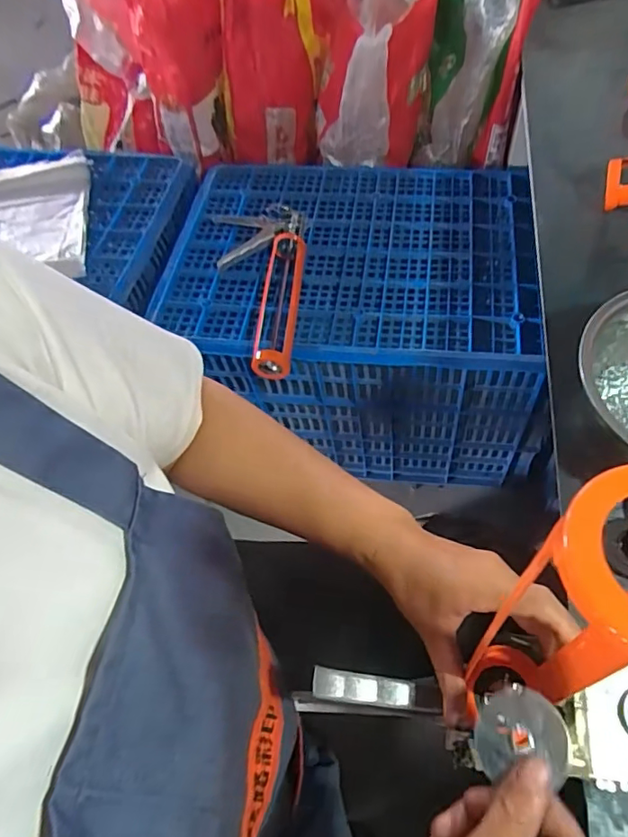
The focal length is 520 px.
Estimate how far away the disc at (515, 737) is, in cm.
26.9
